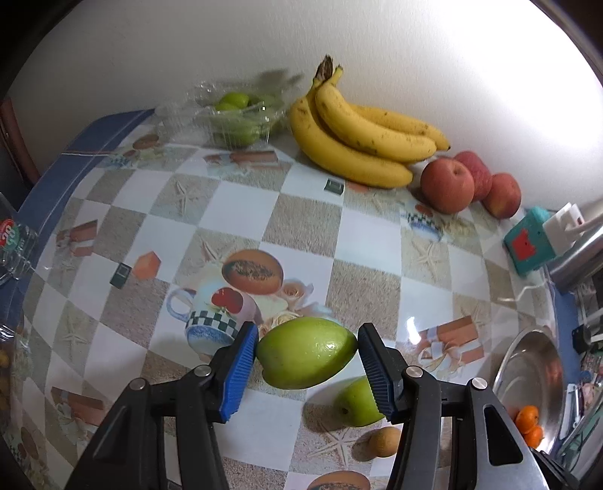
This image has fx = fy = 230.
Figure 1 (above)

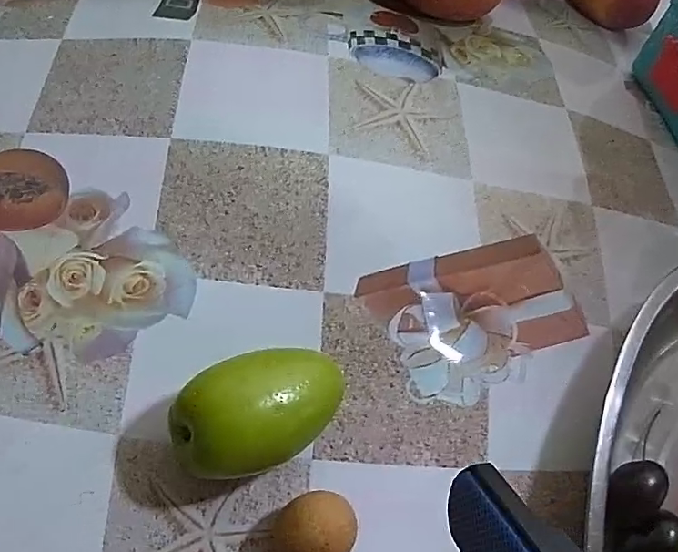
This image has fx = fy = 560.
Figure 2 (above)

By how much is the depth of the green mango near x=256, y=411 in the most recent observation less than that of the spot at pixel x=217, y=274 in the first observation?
1.3 in.

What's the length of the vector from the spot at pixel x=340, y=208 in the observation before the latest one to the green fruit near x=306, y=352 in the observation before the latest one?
Roughly 6.5 in.

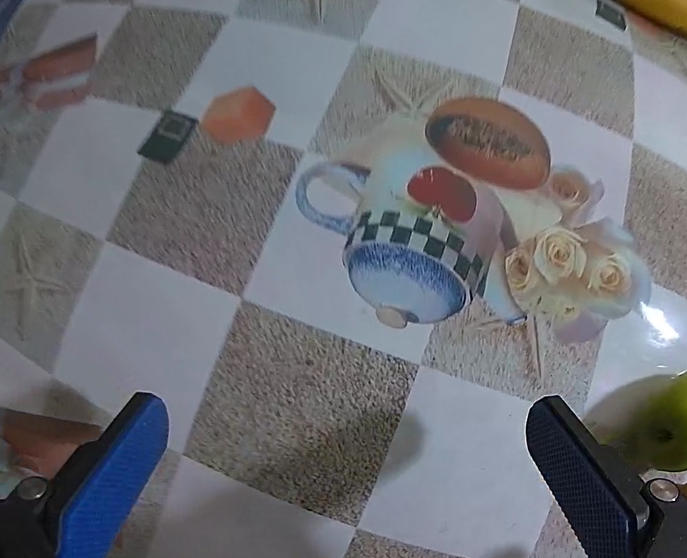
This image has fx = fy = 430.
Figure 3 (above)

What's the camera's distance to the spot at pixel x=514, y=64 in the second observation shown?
Roughly 11.5 in.

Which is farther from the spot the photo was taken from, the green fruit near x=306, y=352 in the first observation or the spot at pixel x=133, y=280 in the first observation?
The spot at pixel x=133, y=280 in the first observation.

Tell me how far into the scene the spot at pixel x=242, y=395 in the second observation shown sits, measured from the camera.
Roughly 6.1 in.

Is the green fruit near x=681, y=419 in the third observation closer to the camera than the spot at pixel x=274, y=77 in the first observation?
Yep.

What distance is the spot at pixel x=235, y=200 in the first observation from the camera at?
Roughly 8.8 in.

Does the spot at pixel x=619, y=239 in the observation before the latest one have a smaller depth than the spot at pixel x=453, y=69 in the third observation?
Nope.

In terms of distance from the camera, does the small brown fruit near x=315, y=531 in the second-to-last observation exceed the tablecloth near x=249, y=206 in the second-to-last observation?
Nope.

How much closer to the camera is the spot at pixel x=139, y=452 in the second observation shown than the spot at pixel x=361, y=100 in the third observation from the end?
4.3 in.

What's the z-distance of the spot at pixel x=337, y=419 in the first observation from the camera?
Roughly 5.8 in.

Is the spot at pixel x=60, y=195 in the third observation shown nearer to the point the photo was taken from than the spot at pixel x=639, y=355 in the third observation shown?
Nope.

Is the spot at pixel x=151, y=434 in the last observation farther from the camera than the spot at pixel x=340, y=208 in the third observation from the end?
Nope.

